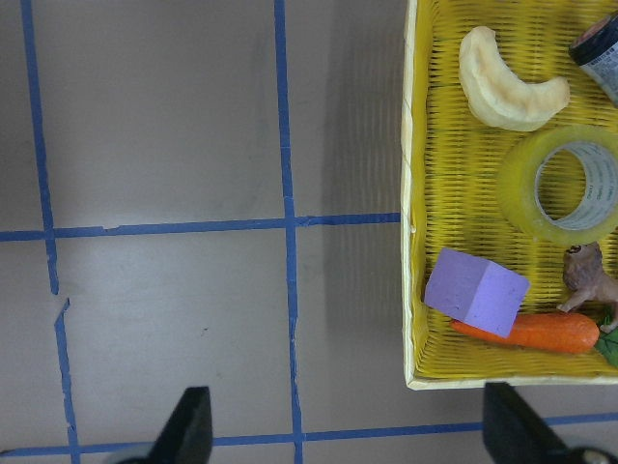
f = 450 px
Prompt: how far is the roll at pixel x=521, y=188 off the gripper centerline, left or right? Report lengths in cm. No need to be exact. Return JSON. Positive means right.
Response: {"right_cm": 18}

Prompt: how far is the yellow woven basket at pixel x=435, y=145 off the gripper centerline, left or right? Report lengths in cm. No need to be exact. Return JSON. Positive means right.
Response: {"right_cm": 11}

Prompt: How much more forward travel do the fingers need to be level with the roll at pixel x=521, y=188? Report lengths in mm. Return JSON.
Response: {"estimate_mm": 260}

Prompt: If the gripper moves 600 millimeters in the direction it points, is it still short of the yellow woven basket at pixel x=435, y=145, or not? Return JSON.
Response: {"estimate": false}

